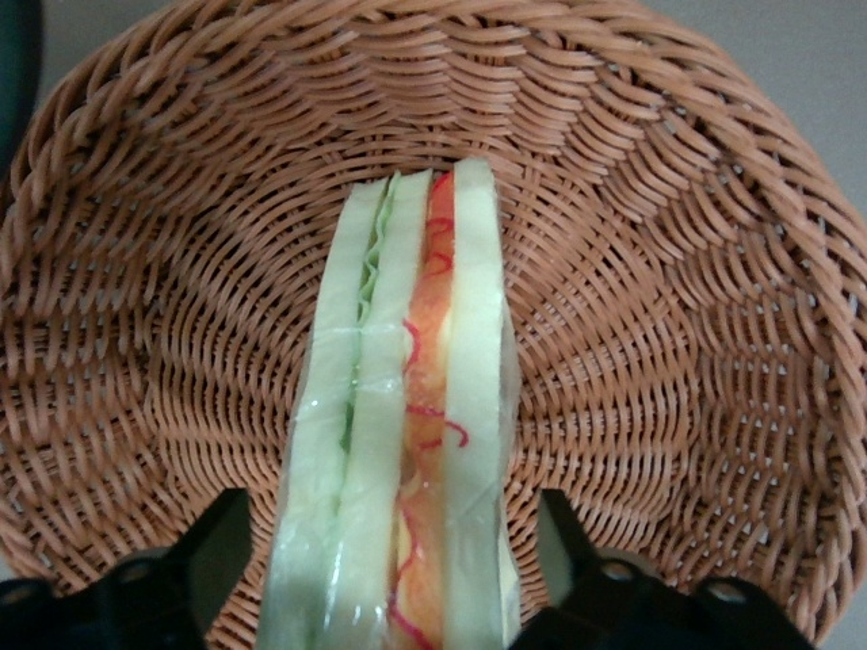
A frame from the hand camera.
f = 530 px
Input: what in-plane offset gets the end effector aligned with the sandwich near <407, 461> in the wrist cam view
Answer in cm.
Output: 0.5 right, 3.2 up
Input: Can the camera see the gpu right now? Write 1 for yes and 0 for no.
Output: 0
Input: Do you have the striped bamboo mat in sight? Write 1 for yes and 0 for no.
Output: 0
